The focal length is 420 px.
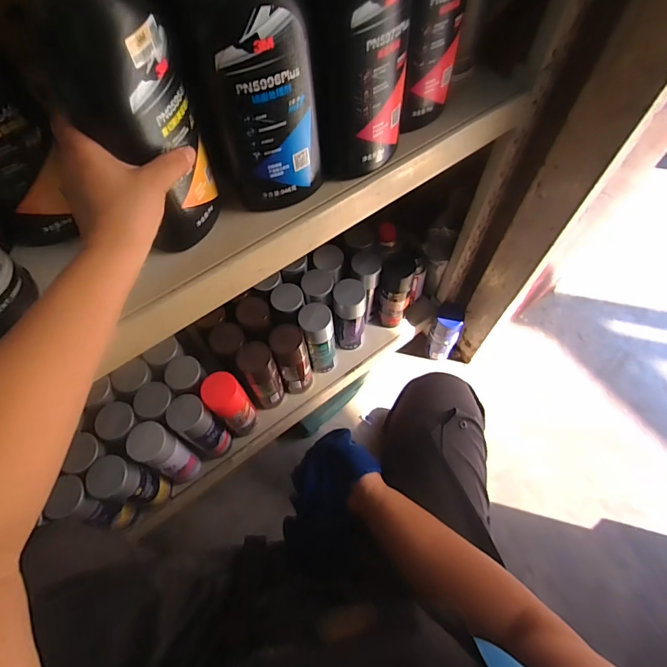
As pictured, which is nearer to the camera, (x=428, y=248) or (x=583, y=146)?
(x=583, y=146)

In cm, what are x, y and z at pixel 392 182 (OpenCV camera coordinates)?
(6.6, -17.1, 46.2)

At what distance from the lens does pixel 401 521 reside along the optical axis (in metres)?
0.497

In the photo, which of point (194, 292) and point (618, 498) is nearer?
point (194, 292)

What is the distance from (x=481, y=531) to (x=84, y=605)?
0.458 metres

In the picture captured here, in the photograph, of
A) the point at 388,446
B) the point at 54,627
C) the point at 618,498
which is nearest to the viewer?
the point at 54,627

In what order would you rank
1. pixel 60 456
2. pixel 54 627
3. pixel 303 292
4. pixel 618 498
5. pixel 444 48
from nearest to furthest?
pixel 60 456
pixel 444 48
pixel 54 627
pixel 303 292
pixel 618 498

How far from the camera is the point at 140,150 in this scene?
11.87 inches

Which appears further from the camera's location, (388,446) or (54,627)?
(388,446)

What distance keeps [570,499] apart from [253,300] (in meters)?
0.840

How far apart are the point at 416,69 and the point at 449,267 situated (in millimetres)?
493

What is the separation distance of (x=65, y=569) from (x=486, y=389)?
0.923 m

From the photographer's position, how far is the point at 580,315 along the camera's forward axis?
1146 mm

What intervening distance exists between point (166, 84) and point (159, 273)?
0.551 feet

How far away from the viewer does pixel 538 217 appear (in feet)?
2.099

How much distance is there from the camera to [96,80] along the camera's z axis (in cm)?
26.7

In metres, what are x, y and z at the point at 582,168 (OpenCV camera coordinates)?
(0.318, -0.213, 0.531)

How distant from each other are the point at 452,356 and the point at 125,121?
96.5 centimetres

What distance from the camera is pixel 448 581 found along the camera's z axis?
1.426 ft

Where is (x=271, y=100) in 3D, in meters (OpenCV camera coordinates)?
(-0.050, -0.189, 0.325)

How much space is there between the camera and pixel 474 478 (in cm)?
54.6

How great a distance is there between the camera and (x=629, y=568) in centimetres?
91.1

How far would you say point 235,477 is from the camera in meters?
1.037
